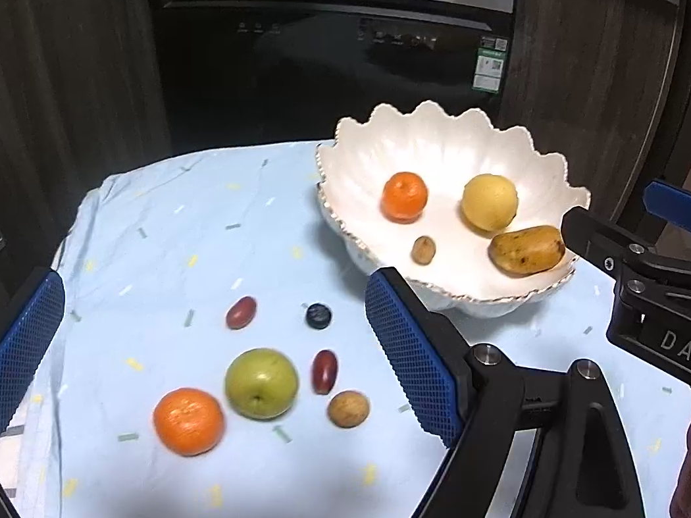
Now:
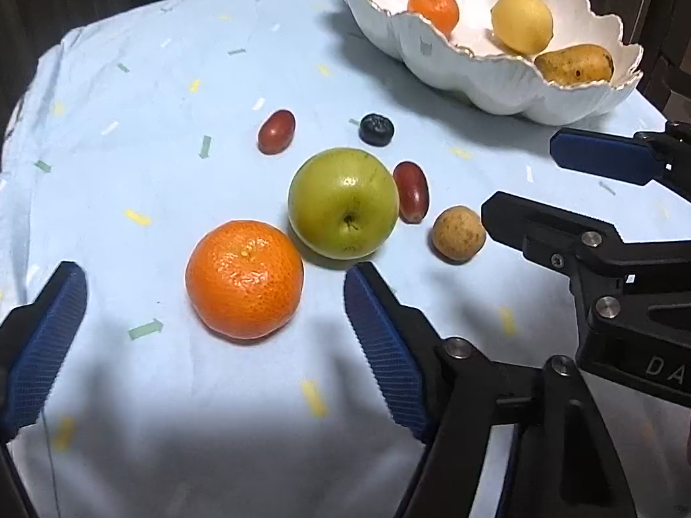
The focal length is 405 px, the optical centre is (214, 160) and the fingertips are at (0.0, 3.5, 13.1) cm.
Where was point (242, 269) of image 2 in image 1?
[181, 420]
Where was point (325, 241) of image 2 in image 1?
[243, 406]
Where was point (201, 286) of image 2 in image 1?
[159, 423]
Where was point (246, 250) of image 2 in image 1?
[186, 409]
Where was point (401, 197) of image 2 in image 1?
[312, 377]
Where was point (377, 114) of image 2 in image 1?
[321, 303]
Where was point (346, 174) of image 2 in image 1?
[260, 371]
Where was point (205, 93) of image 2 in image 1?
[199, 268]
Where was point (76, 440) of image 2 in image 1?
[77, 492]
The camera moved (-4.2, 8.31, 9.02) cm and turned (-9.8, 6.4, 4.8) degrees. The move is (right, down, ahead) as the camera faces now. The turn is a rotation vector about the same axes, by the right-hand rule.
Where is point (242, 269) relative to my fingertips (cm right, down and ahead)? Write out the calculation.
Same point in image 1: (181, 420)
Lens distortion: significant, but it mostly cancels in the depth
Without the rotation = (181, 420) rotated by (9.8, -6.4, -4.8) degrees = (157, 337)
Disparity in x = 157 - 242 = -85 px
Pixels from centre = 157 - 214 = -57 px
Depth = (focal length * move right - pixels from centre * move ahead) / disparity = (405 * (-4.2) - (-57) * 9.02) / (-85) = (-1701 - (-514.14)) / (-85) = -1186.86 / (-85) = 14.0 cm
Right of the camera = (x - centre x) * depth / focal length = (242 - 214) * 14.0 / 405 = 1.0 cm
Down from the camera = (y - centre y) * depth / focal length = (269 - 160) * 14.0 / 405 = 3.8 cm
From the fingertips = (right, down, depth) - fingertips = (1.0, 3.8, 14.0) - (0.0, 3.5, 13.1) = (1.0, 0.3, 0.9) cm
Between the fingers? maybe
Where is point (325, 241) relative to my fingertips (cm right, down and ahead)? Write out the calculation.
Same point in image 1: (243, 406)
Lens distortion: significant, but it mostly cancels in the depth
Without the rotation = (243, 406) rotated by (9.8, -6.4, -4.8) degrees = (213, 317)
Disparity in x = 213 - 325 = -112 px
Pixels from centre = 213 - 214 = -1 px
Depth = (focal length * move right - pixels from centre * move ahead) / disparity = (405 * (-4.2) - (-1) * 9.02) / (-112) = (-1701 - (-9.02)) / (-112) = -1691.98 / (-112) = 15.1 cm
Right of the camera ~ 4.3 cm
Down from the camera ~ 3.1 cm
From the fingertips = (right, down, depth) - fingertips = (4.3, 3.1, 15.1) - (0.0, 3.5, 13.1) = (4.3, -0.4, 2.0) cm
Between the fingers? no
